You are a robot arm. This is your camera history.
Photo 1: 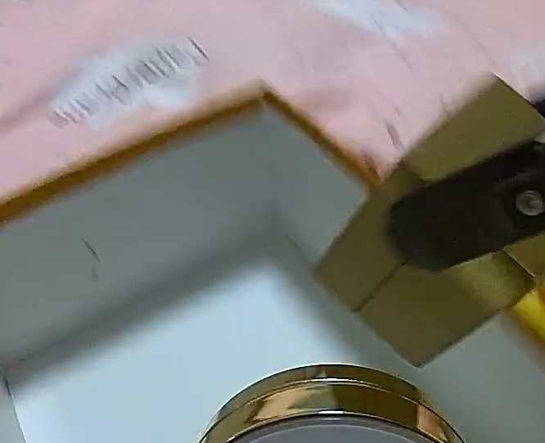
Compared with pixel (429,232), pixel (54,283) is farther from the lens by 9in.
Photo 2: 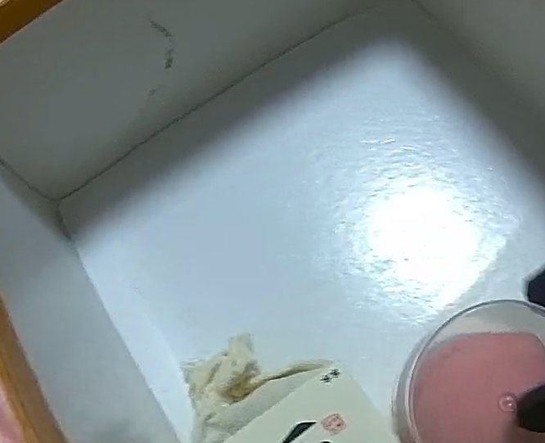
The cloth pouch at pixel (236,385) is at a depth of 8in.
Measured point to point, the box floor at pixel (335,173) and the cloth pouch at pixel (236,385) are 4in apart.
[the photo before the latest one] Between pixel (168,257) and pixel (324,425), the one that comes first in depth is pixel (324,425).
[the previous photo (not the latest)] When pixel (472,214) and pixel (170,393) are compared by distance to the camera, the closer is pixel (472,214).
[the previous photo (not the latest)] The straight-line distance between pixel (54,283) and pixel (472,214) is 12in.
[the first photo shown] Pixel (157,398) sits 14in from the camera.
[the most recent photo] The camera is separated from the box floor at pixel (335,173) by 11in.
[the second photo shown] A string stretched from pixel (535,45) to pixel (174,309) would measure 7in.
